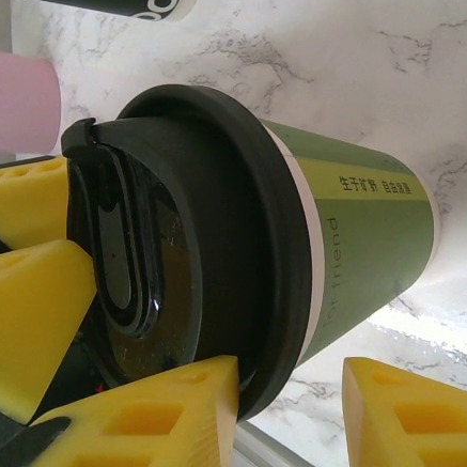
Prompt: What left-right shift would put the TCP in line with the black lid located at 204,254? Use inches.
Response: 0.7in left

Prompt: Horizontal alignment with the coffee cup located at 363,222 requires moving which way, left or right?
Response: right

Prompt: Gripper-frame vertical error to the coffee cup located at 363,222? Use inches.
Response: 0.8in up

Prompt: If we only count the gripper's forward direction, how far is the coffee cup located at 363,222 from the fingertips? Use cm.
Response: 3.5cm

